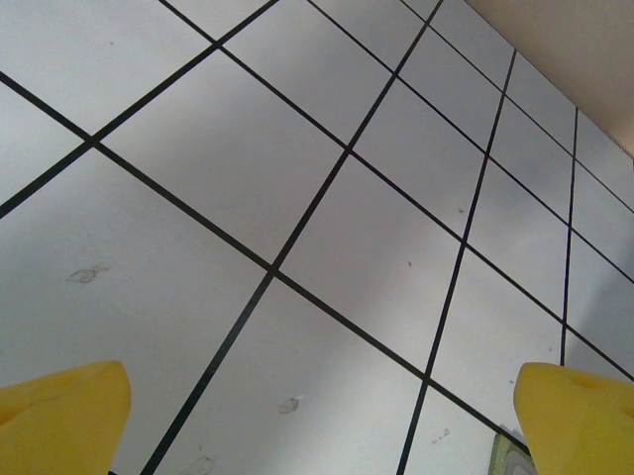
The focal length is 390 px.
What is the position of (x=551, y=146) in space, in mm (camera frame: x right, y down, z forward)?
(230, -90, 378)

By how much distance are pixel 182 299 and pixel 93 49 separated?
133mm

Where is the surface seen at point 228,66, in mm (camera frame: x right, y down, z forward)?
(-51, -101, 227)

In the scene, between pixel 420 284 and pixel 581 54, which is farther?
pixel 581 54

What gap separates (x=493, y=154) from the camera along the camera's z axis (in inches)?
12.74

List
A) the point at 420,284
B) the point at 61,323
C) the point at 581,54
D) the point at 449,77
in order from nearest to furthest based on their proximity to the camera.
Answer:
1. the point at 61,323
2. the point at 420,284
3. the point at 449,77
4. the point at 581,54

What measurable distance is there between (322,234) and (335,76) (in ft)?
0.405

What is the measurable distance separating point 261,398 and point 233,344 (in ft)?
0.082

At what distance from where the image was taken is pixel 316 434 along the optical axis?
0.168 metres

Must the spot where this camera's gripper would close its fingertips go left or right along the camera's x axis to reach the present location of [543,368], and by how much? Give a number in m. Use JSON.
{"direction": "right", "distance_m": 0.048}

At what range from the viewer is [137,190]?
17.4 cm

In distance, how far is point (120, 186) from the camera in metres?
0.171

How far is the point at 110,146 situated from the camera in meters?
0.176

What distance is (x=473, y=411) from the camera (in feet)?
0.694

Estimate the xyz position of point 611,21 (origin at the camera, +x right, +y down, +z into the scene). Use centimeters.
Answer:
(31.0, -22.9, 40.7)

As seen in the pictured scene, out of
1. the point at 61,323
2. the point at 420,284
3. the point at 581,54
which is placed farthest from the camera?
the point at 581,54

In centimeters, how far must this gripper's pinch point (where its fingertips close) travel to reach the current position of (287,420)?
8.4

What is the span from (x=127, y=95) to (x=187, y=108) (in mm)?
29

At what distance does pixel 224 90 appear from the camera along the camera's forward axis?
0.219 metres

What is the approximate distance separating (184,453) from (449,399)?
5.34 inches

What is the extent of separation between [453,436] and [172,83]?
23.4 centimetres

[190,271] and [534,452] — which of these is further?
[190,271]

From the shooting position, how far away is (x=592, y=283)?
317 millimetres

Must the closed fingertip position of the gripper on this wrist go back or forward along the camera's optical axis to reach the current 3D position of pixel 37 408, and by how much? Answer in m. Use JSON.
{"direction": "back", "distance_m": 0.025}

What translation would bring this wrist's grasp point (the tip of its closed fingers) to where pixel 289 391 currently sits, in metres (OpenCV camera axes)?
(-0.012, 0.032, 0.076)

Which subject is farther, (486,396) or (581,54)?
(581,54)

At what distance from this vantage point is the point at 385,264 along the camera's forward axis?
22.3 centimetres
